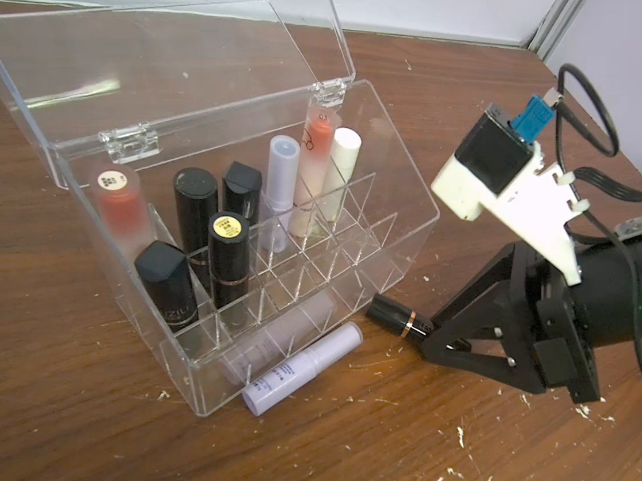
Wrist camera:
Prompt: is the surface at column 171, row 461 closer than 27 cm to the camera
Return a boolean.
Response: True

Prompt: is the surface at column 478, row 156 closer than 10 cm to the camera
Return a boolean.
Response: False

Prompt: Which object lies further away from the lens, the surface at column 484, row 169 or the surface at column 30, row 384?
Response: The farther one is the surface at column 30, row 384.

